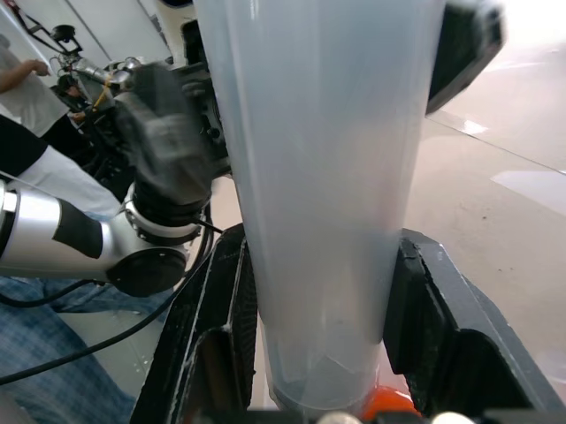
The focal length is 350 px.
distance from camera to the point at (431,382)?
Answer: The depth is 6 cm.
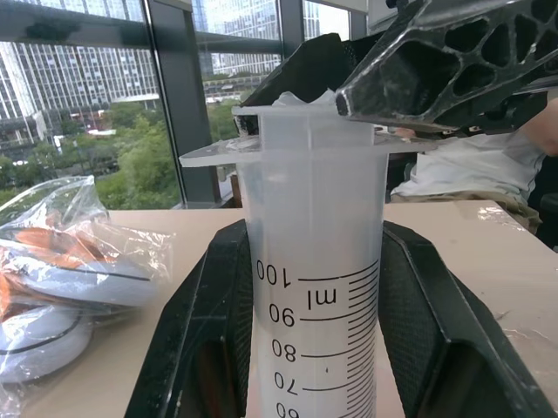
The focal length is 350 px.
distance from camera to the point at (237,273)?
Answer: The depth is 7 cm.
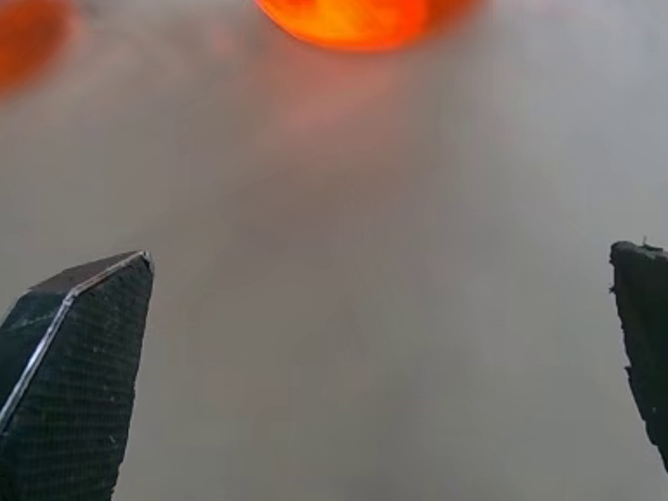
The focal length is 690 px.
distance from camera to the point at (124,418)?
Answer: The depth is 9 cm.
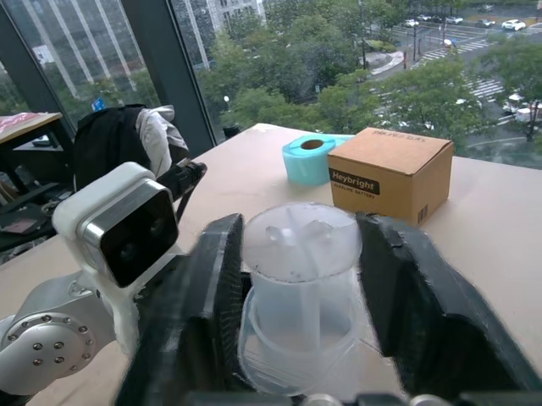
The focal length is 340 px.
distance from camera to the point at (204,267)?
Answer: The depth is 7 cm.
